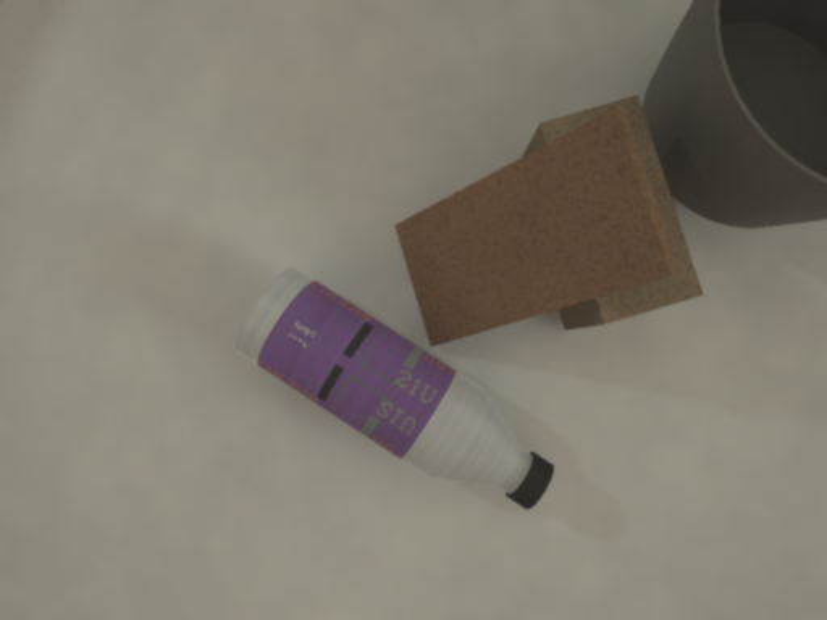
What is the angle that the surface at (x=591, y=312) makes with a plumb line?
approximately 1 degree

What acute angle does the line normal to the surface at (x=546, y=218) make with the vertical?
approximately 46 degrees

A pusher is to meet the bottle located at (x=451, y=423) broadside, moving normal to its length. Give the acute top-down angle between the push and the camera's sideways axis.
approximately 57 degrees

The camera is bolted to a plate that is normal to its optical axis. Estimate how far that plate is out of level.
approximately 4 degrees

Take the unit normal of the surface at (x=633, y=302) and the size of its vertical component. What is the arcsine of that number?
approximately 90 degrees

